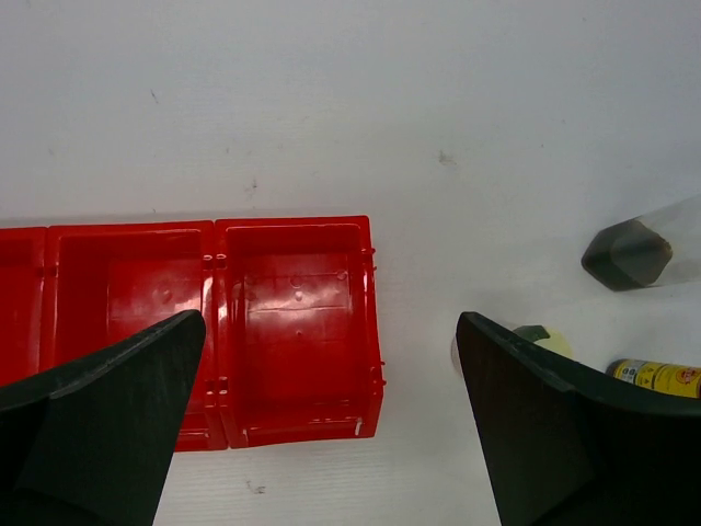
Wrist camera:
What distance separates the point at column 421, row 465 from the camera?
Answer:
383 mm
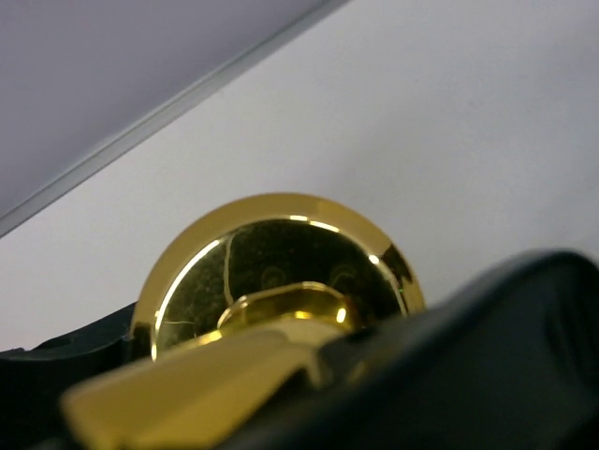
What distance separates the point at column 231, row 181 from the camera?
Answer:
481 mm
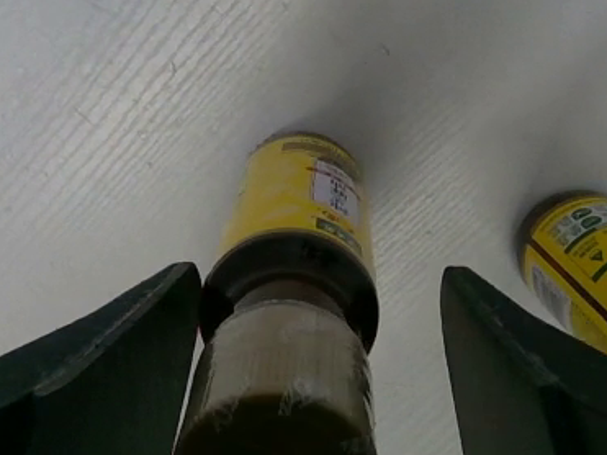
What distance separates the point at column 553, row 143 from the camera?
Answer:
219 mm
